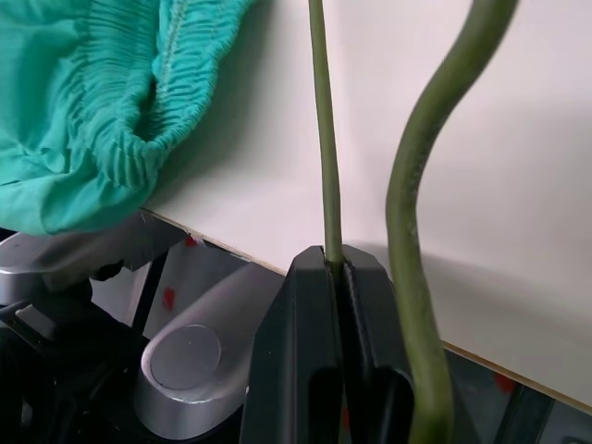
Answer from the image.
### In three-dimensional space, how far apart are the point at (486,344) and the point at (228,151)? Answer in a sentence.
In the real scene, the point at (486,344) and the point at (228,151) are separated by 108 millimetres, point to point.

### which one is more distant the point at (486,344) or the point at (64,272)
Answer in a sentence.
Of the point at (486,344) and the point at (64,272), the one farther from the camera is the point at (64,272).

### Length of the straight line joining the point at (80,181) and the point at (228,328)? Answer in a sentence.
In the real scene, the point at (80,181) and the point at (228,328) are separated by 186 millimetres, point to point.

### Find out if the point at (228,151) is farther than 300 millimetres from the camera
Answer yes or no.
No.

